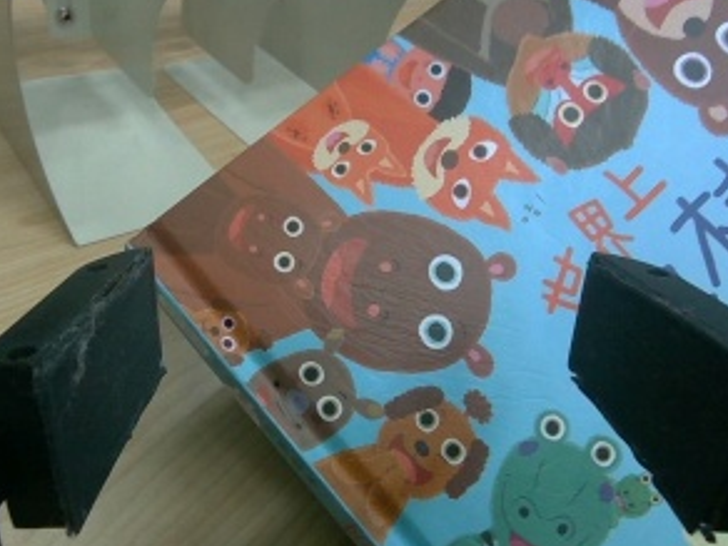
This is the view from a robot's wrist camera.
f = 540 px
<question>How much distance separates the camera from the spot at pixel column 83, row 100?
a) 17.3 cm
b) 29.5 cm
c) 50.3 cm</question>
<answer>b) 29.5 cm</answer>
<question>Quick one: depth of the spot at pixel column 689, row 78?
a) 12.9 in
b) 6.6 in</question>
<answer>b) 6.6 in</answer>
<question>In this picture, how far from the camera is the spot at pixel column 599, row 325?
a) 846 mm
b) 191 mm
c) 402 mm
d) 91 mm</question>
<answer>d) 91 mm</answer>
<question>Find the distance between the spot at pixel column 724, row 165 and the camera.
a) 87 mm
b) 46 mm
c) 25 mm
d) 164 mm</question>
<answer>d) 164 mm</answer>
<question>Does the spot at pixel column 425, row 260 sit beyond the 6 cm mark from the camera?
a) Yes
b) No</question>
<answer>a) Yes</answer>
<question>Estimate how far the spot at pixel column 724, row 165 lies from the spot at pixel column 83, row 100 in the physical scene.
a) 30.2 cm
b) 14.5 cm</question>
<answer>a) 30.2 cm</answer>
